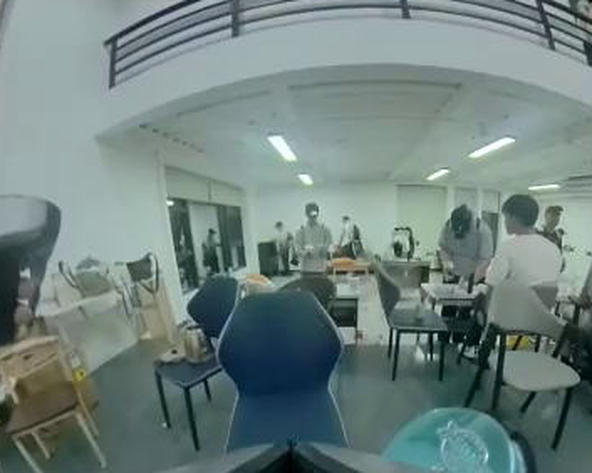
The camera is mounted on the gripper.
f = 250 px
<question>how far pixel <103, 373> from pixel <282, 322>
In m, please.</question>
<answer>Somewhere around 2.40 m.</answer>
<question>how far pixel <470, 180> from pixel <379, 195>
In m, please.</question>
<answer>Somewhere around 2.90 m.</answer>
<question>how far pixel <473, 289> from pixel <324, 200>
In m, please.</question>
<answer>Somewhere around 4.76 m.</answer>
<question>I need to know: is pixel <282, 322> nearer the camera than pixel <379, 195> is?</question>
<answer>yep</answer>
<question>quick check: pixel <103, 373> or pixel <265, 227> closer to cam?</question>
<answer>Going with pixel <103, 373>.</answer>
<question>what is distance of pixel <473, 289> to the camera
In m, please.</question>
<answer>2.24 m, roughly.</answer>
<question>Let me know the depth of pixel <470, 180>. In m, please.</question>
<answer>Estimated at 6.79 m.</answer>
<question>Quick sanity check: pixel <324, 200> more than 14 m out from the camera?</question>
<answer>nope</answer>
